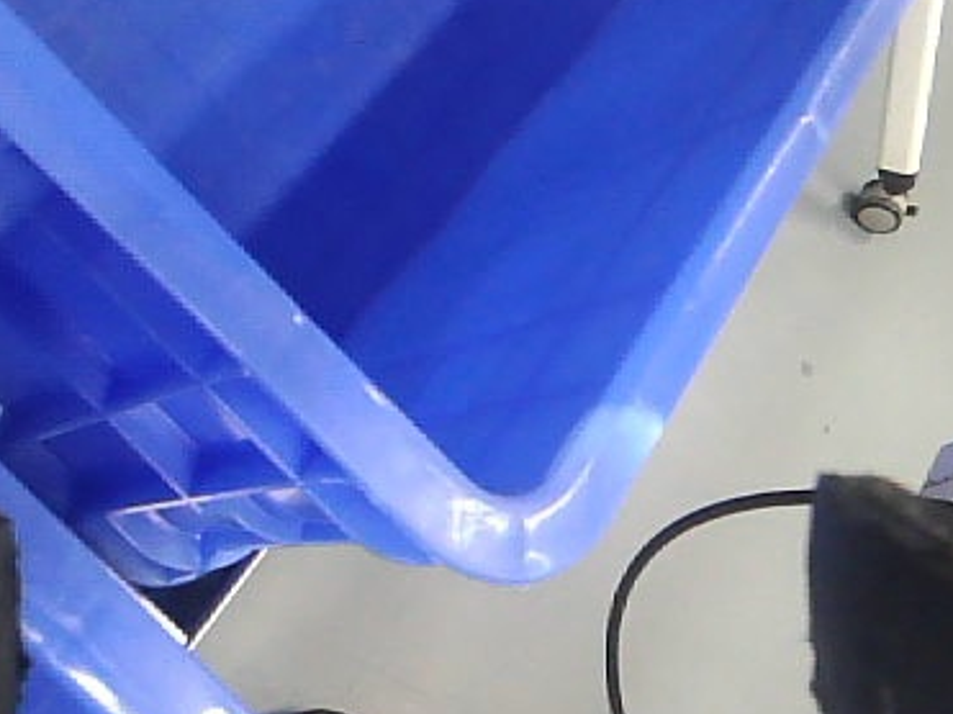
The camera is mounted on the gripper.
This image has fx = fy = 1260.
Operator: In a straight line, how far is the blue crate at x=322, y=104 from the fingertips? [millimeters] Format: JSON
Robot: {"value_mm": 317}
